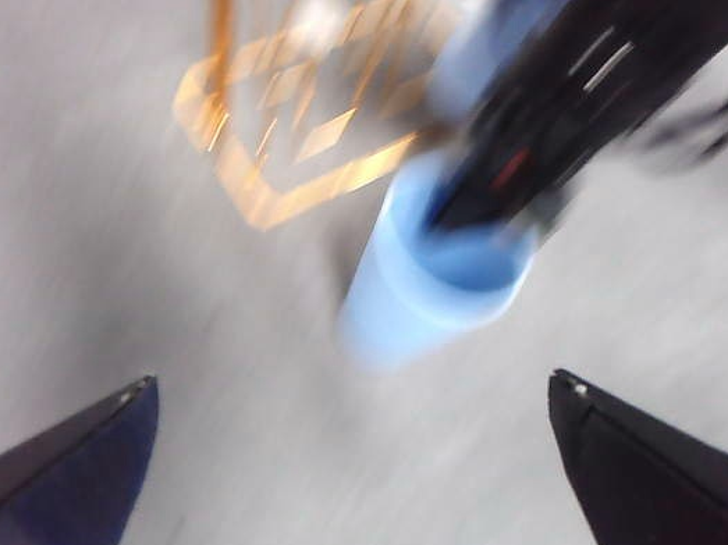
Of the two, the spot at (647, 527) and the spot at (365, 487), the one nearest the camera is the spot at (647, 527).
Relative to the camera, the spot at (546, 374) sits at a depth of 41.7cm.
The camera sees the spot at (53, 337) at a depth of 36.5cm.
The photo places the spot at (703, 10) at a depth of 20.0cm.
The spot at (426, 431) lies at a distance from the spot at (53, 337) of about 22.6cm.
The scene depth at the spot at (426, 431) is 38.3cm.
The spot at (216, 441) has a depth from the camera of 35.7cm.
